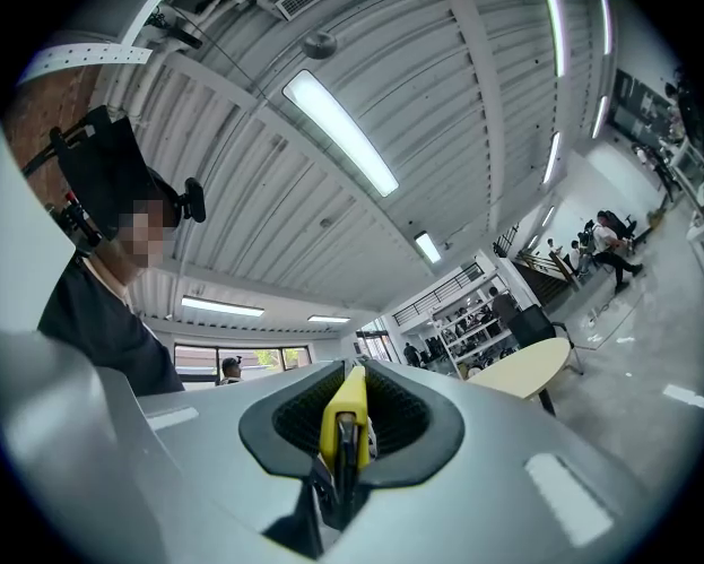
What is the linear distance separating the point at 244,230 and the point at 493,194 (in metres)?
3.938

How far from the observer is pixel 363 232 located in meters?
2.317

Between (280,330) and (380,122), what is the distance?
4.568 metres

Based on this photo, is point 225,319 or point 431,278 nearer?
point 225,319

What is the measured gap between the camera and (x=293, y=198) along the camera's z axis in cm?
156.0

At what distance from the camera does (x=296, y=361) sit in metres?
4.451

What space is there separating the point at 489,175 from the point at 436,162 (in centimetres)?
132.9

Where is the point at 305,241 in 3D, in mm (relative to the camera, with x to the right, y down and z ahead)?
(-590, -516, 2097)

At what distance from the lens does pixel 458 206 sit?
2.496m

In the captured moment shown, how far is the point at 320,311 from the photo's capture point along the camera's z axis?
4029 mm

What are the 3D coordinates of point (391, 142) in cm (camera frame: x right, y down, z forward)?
(38.3, -136.0, 136.6)

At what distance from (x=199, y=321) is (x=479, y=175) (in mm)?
5545

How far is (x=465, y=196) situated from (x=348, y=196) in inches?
80.34

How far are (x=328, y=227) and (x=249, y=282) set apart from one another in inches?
55.06

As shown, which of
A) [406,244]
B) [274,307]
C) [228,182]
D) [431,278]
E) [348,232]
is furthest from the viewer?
[431,278]

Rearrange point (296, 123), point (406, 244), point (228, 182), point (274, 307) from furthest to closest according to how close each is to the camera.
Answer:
point (274, 307) → point (406, 244) → point (228, 182) → point (296, 123)

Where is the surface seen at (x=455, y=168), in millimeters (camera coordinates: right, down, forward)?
(1395, -1516, 1821)

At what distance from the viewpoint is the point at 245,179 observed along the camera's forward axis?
1.225 m

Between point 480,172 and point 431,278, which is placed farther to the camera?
point 431,278

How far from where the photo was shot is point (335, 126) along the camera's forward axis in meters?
0.853

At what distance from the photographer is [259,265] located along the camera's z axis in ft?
6.996

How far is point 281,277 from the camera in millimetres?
2512
